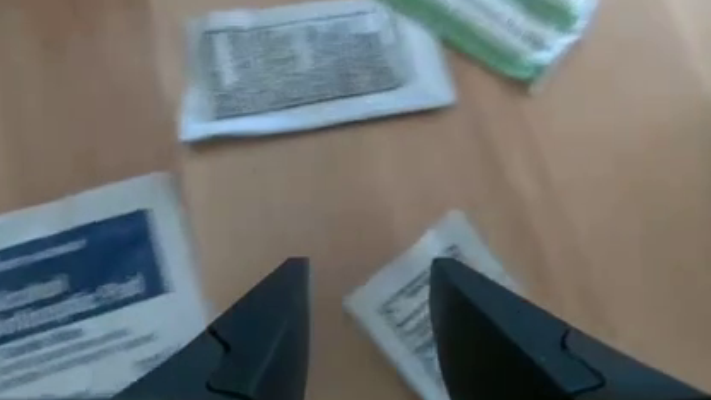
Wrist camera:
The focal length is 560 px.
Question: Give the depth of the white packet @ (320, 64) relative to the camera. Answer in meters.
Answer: 0.132 m.

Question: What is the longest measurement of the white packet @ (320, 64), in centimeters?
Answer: 6.1 cm.

